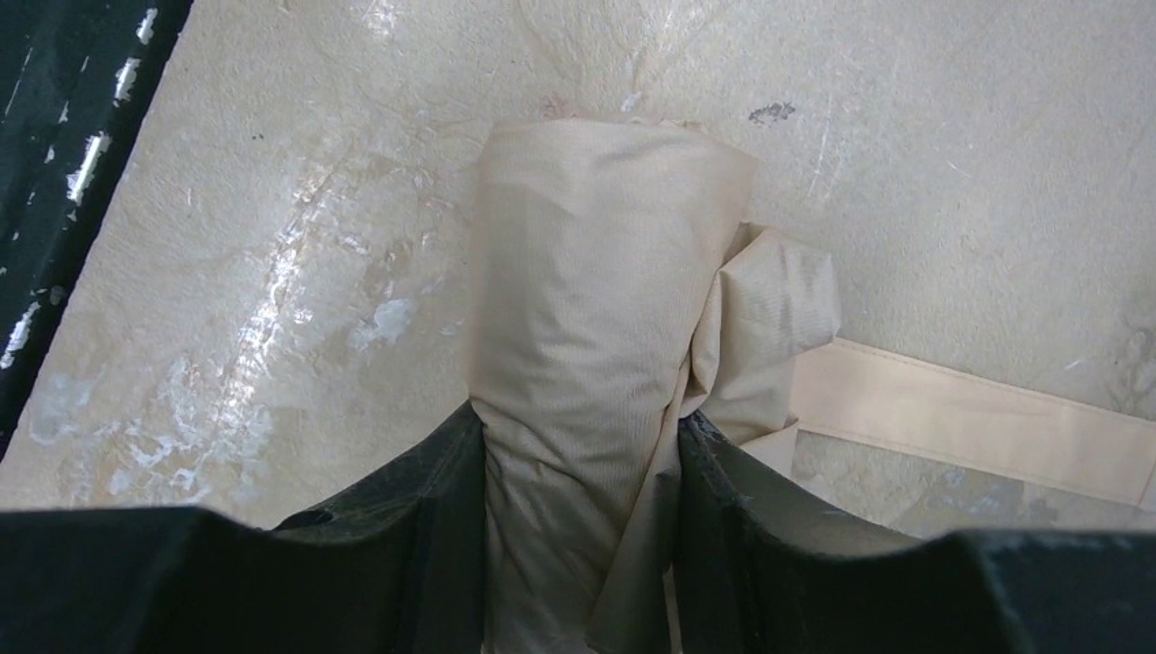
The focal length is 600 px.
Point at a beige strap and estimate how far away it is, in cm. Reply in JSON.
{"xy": [877, 398], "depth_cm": 18.2}
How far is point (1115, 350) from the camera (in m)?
0.190
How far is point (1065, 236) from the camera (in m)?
0.181
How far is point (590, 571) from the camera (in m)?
0.118
